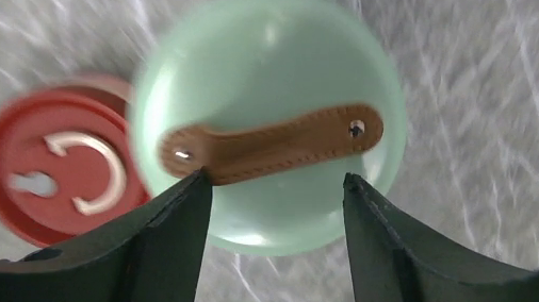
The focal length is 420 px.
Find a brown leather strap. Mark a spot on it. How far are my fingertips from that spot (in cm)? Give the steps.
Where the fingertips would meet: pixel (277, 180), depth ≈ 14.9 cm
Brown leather strap: pixel (274, 145), depth ≈ 14.8 cm
Forward = object depth - fingertip depth = 14.8 - 14.9 = -0.1 cm
Right of the fingertips ≈ -0.1 cm
Down from the fingertips ≈ -1.3 cm
Total distance = √(forward² + right² + down²) = √((-0.1)² + (-0.1)² + (-1.3)²) = 1.3 cm
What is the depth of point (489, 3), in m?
0.309
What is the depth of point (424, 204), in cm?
35.8
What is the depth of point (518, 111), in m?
0.336
